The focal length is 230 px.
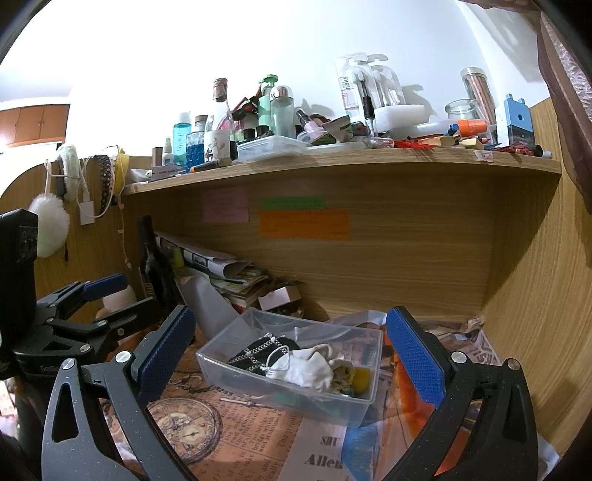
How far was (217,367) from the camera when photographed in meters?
0.285

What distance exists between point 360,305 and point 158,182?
47.6cm

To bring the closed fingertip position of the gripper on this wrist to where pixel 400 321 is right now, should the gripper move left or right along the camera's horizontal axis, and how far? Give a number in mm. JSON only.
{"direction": "right", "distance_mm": 48}

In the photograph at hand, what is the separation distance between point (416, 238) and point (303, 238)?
23.9cm

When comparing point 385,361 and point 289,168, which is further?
point 385,361

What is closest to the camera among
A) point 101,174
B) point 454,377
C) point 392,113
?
point 454,377

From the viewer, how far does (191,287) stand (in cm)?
44.5

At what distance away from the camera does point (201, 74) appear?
19.76 inches

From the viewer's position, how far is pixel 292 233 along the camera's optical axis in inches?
19.94

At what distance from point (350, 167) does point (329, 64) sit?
1.093 feet

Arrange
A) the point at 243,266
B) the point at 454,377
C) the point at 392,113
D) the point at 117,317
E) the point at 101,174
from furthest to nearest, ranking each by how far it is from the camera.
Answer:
1. the point at 243,266
2. the point at 101,174
3. the point at 392,113
4. the point at 117,317
5. the point at 454,377

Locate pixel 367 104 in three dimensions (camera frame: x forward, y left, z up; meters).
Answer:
(0.311, -0.129, 0.234)

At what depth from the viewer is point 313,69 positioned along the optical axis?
40.2 centimetres

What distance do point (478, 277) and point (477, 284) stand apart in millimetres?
15

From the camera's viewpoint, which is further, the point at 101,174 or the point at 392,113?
the point at 101,174

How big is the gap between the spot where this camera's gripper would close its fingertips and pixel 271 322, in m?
0.323

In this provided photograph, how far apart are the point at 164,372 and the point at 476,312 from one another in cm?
56.0

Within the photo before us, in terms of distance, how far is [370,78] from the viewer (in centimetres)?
31.5

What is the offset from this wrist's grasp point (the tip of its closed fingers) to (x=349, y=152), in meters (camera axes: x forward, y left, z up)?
(0.087, -0.060, 0.131)

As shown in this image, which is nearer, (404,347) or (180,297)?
(404,347)

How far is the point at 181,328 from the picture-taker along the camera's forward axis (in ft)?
0.285

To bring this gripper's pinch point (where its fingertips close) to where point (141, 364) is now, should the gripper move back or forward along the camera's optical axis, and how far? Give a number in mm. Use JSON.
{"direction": "back", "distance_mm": 70}

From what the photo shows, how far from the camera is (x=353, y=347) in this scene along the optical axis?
0.406 m

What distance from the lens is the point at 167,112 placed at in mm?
576

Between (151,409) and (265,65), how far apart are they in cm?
74.8

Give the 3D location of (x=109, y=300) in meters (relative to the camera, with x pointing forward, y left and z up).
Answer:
(0.354, 0.375, -0.116)

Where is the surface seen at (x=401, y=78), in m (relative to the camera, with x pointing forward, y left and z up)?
(0.338, -0.232, 0.347)
